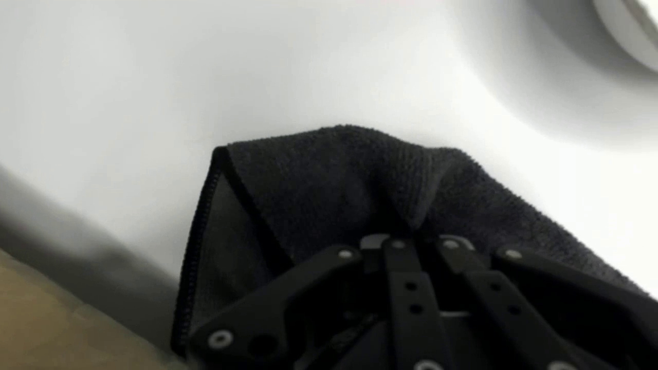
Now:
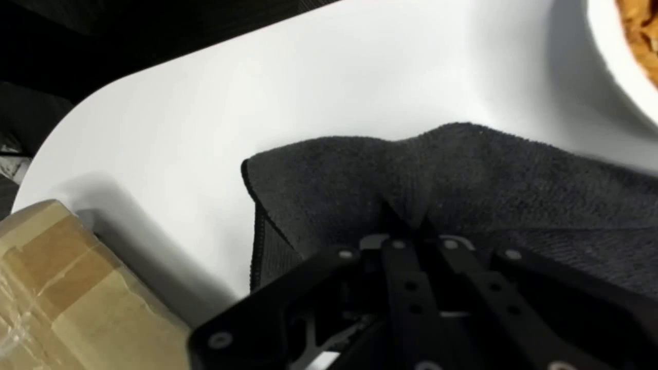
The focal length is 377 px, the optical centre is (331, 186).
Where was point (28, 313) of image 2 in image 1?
out of view
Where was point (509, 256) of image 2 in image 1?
on the gripper
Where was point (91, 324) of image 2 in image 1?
out of view
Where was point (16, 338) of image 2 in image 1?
out of view
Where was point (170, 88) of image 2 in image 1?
out of view
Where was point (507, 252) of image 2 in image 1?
on the gripper
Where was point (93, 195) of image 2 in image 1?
out of view
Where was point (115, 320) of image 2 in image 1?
out of view
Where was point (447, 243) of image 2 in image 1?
on the gripper
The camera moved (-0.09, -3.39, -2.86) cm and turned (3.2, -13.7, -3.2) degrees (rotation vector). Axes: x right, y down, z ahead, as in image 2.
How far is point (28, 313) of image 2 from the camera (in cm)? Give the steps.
Match in image 1: out of view, so can't triangulate
Estimated depth ≈ 20.5 cm
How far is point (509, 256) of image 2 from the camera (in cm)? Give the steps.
Match in image 1: it moves with the camera, so can't triangulate
Estimated depth ≈ 11.9 cm
